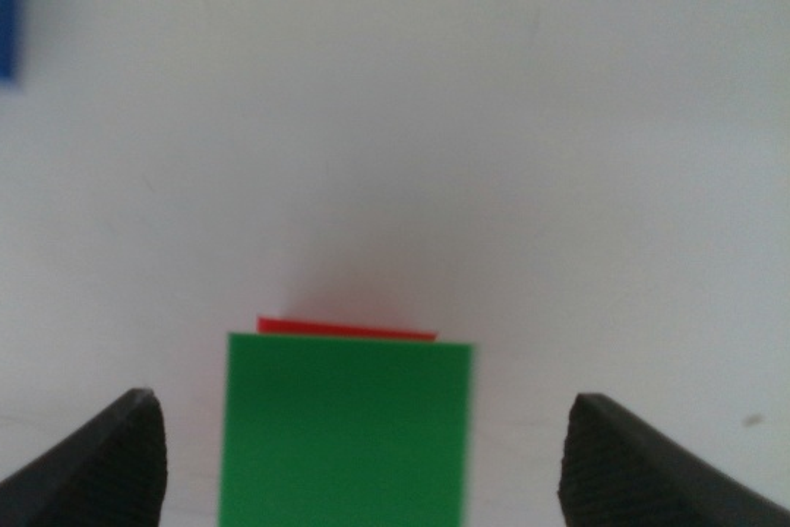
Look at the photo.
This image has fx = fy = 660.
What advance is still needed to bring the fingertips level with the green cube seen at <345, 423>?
0.018 metres
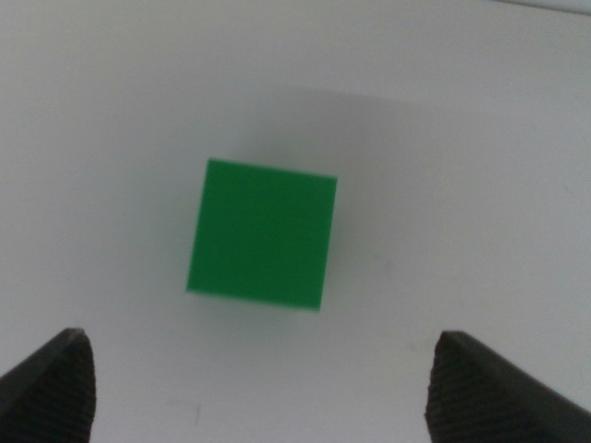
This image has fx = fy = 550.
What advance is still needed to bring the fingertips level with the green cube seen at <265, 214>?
0.107 metres
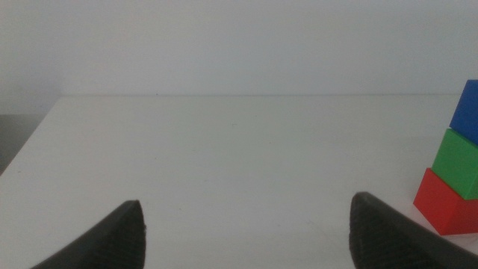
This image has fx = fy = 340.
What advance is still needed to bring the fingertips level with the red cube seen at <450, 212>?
0.160 metres
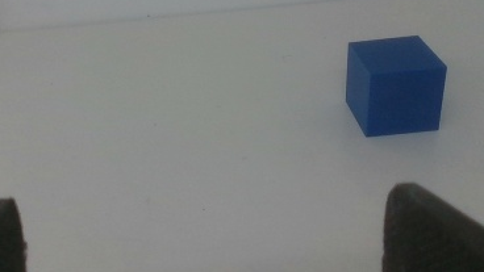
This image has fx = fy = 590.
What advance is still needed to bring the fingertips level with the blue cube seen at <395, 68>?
0.256 metres
